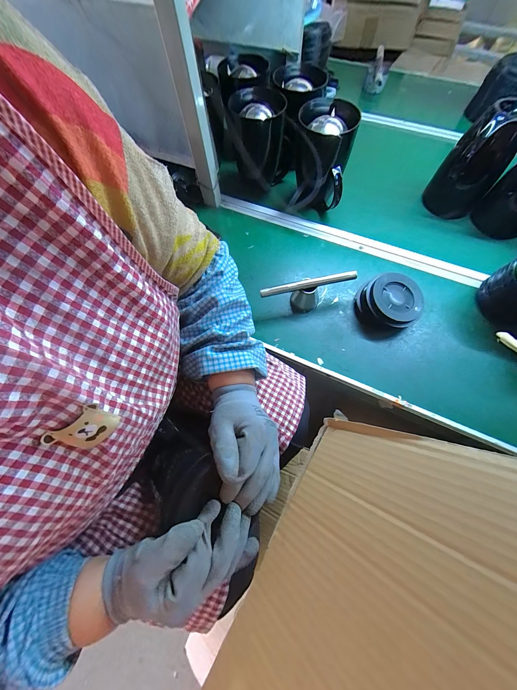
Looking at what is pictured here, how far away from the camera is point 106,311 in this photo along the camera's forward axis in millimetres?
196

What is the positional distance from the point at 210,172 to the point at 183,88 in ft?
0.494

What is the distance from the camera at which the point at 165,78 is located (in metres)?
0.462

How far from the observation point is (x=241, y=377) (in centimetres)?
31.7

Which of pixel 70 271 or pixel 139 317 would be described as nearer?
pixel 70 271

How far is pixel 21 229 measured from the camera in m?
0.145

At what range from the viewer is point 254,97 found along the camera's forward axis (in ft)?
1.806

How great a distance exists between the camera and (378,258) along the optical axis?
1.951 ft

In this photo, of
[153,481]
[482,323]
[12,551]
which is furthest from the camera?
[482,323]

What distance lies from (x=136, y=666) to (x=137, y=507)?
44.63 inches

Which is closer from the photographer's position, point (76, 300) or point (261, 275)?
point (76, 300)

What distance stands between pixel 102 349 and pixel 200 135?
1.846ft

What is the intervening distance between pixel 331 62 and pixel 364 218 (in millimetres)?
803

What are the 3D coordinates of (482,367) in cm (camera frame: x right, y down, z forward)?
(45.2, 4.5, 48.8)

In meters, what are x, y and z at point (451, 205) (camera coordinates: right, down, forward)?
(0.536, -0.387, 0.671)

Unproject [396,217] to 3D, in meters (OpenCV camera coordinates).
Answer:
(0.423, -0.388, 0.737)

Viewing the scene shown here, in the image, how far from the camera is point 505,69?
0.767m

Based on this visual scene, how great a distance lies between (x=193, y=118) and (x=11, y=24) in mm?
467

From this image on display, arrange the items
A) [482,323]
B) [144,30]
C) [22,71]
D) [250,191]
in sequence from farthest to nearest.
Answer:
[250,191]
[482,323]
[144,30]
[22,71]

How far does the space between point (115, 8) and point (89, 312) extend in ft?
2.167

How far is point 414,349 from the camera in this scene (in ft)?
1.666

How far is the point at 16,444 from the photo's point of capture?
0.543ft

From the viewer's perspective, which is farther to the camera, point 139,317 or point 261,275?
point 261,275
